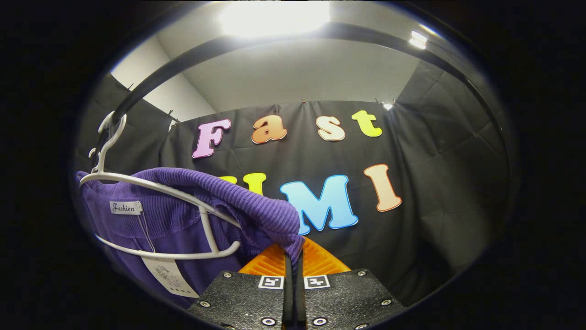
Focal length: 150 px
| the point at <362, 81> camera distance | 76.4 inches |
| d(the point at <317, 208>, the point at <353, 160>) | 14.7 inches |
| the point at <317, 208> depth | 27.2 inches |
| measured depth of the point at <190, 178> | 4.6 inches |
